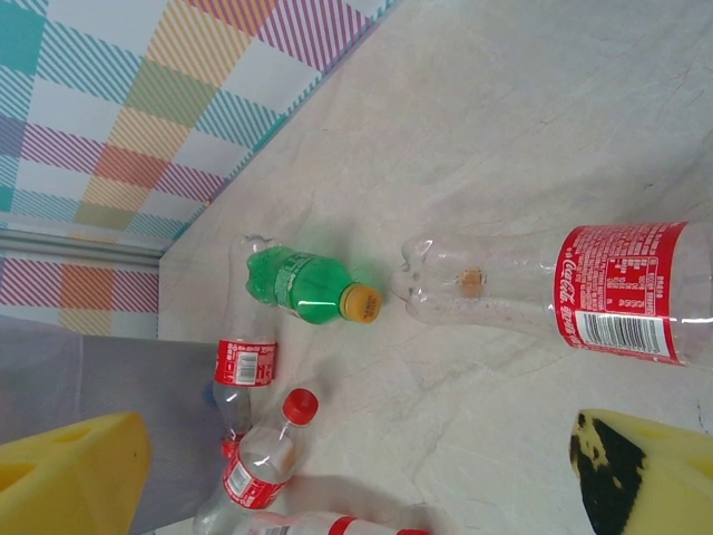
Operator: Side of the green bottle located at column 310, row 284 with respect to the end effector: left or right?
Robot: Left for the green bottle located at column 310, row 284.
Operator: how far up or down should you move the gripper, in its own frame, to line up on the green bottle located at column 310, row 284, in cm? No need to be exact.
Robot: Shift 10 centimetres down.
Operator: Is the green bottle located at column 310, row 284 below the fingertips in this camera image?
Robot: No.
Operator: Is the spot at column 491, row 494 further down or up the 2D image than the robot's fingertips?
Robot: The spot at column 491, row 494 is further down in the 2D image.
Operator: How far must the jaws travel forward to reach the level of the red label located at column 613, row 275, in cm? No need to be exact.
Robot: About 10 centimetres.
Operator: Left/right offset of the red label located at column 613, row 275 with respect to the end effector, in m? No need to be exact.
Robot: 0.11 metres right.
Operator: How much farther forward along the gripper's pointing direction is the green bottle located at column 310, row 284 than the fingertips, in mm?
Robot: Something like 260 millimetres.
